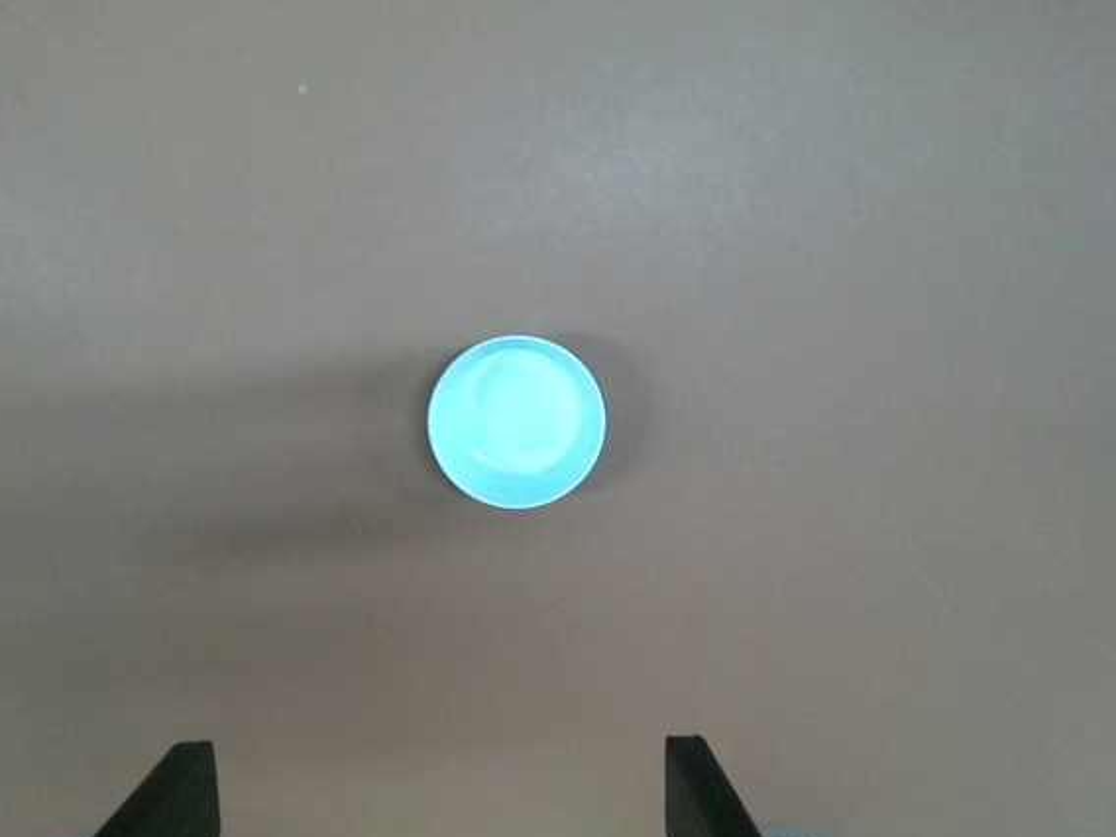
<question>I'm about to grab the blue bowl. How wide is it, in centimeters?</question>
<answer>Around 12.0 cm.</answer>
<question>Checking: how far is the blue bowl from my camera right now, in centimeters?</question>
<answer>Around 54.9 cm.</answer>
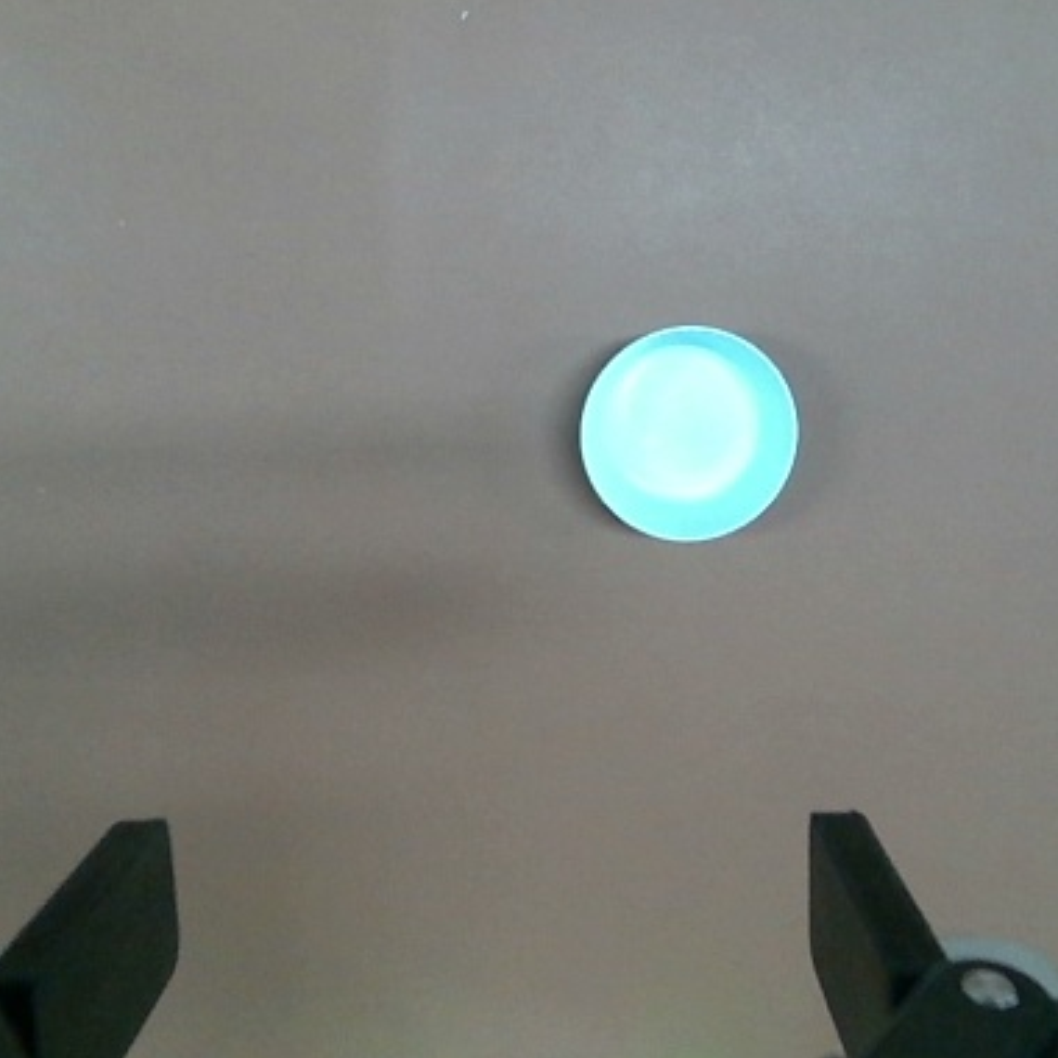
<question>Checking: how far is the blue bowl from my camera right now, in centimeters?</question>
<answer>Around 62.5 cm.</answer>
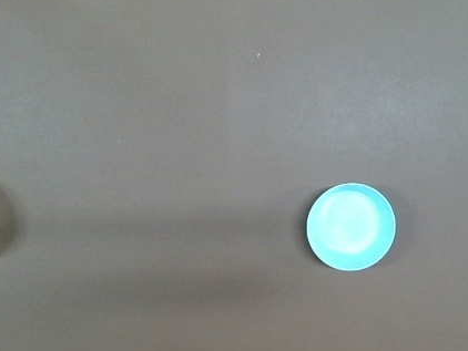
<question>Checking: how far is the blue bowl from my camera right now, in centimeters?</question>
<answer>Around 60.8 cm.</answer>
